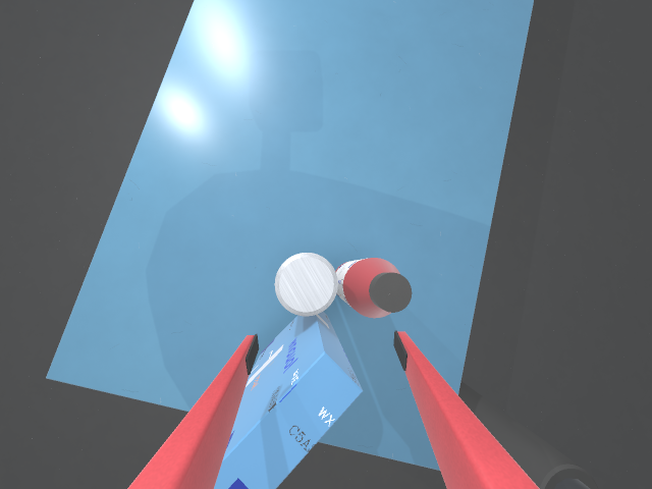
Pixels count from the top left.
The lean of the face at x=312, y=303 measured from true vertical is 90°.
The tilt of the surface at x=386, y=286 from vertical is 90°.
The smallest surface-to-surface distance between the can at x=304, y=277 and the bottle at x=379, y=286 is 1.0 cm.
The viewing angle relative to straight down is 8°.
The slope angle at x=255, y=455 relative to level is 0°.
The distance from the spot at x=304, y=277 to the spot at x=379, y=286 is 6.1 cm.
